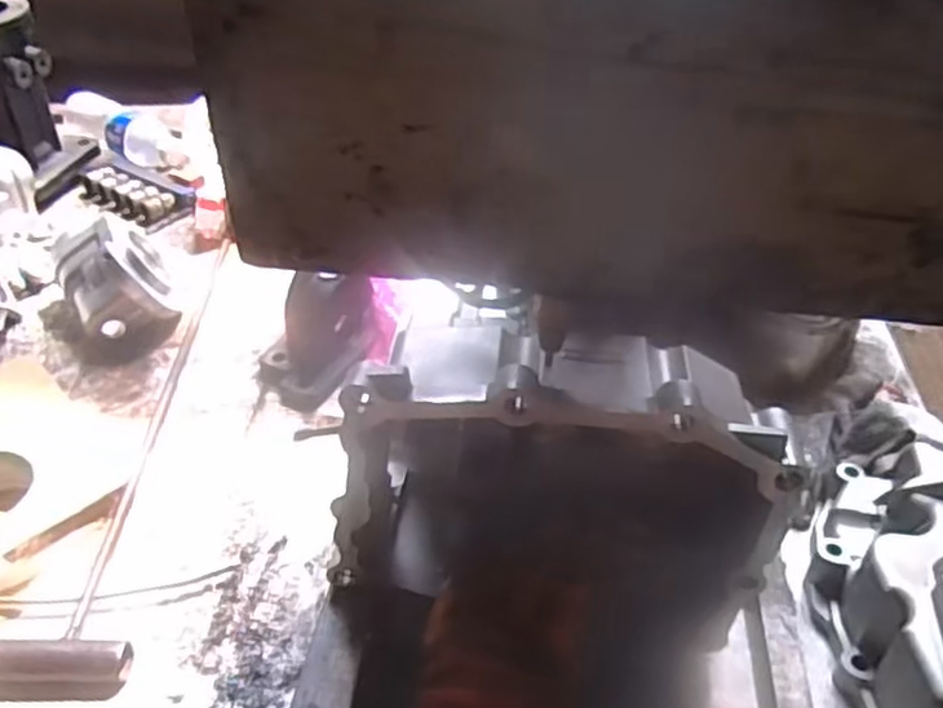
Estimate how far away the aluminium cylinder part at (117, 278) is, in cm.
80.1
